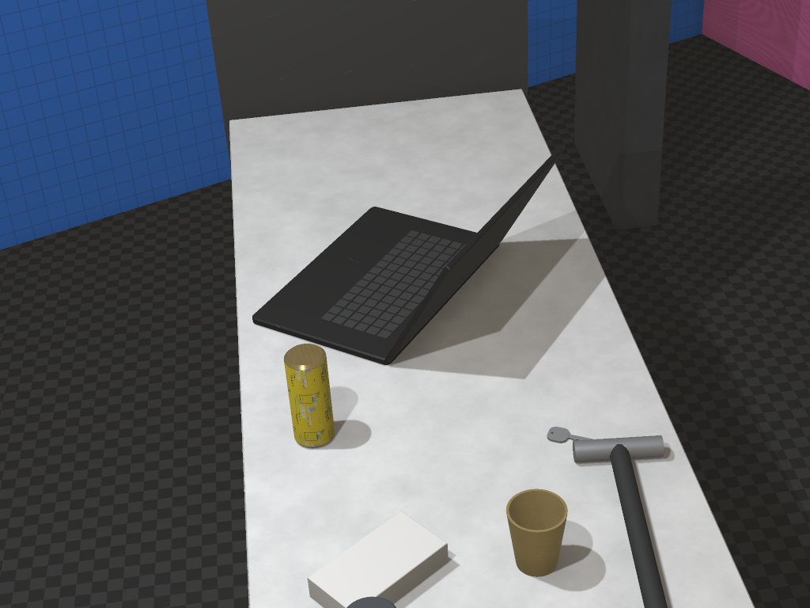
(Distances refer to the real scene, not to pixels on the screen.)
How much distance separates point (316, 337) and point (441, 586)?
1.634 ft

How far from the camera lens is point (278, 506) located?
1644mm

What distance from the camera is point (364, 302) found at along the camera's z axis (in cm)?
196.7

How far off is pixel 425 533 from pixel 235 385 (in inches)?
72.30

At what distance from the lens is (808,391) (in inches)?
125.59

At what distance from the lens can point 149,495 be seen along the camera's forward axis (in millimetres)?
3022

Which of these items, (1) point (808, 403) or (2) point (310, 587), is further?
(1) point (808, 403)

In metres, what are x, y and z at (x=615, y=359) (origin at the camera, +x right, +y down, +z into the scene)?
(0.289, 0.076, 1.845)

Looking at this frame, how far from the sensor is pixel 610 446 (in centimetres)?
166.3

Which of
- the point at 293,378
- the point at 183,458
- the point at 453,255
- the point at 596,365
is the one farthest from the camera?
the point at 183,458

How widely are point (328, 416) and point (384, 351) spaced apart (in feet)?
0.617

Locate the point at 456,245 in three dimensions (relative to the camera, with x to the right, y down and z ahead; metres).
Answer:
(0.079, -0.091, 2.078)

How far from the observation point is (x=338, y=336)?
1.902 metres

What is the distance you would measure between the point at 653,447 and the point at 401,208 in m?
0.708

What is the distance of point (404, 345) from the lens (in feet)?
6.154

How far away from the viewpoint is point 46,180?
3.874 metres

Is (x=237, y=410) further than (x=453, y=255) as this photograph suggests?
Yes

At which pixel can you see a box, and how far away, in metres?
(380, 564), 1.511 metres

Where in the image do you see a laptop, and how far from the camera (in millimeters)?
(387,278), 2016 millimeters
